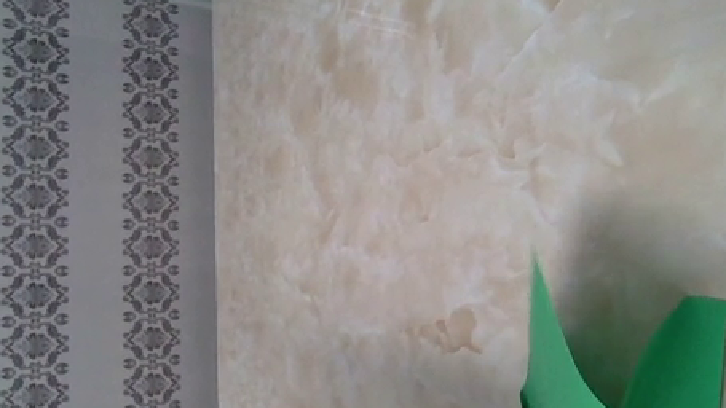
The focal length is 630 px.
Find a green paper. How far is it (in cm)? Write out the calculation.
Position in the image: (672, 400)
Opposite edges: (636, 373), (721, 394)
Size in the image = sqrt((721 - 636)^2 + (394 - 373)^2) = 88 px
True size: about 3.4 cm
Distance = focal length * true size / size in the image = 630 * 3.4 / 88 = 24.3 cm
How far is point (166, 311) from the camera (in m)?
0.819
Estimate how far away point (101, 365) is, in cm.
77.6
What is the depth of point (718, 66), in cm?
23.7
